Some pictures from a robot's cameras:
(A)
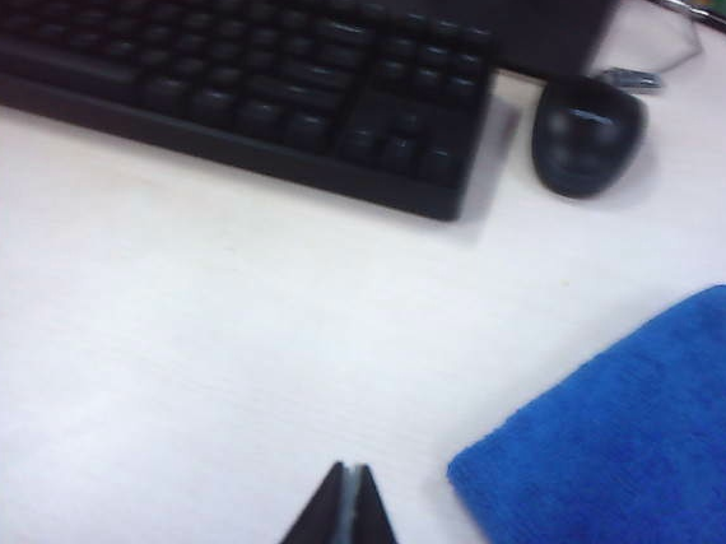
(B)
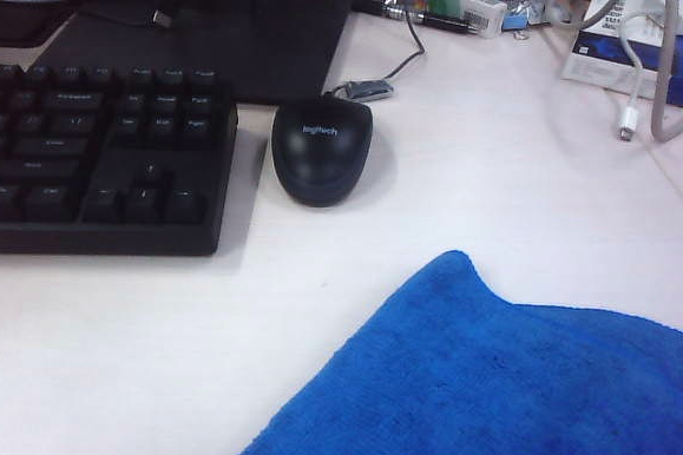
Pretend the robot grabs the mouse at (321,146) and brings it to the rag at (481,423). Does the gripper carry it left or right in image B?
Right

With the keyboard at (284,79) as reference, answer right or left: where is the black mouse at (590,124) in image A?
Right

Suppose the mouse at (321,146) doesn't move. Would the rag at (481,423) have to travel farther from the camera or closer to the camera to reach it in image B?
Farther

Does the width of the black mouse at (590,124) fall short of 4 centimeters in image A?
No

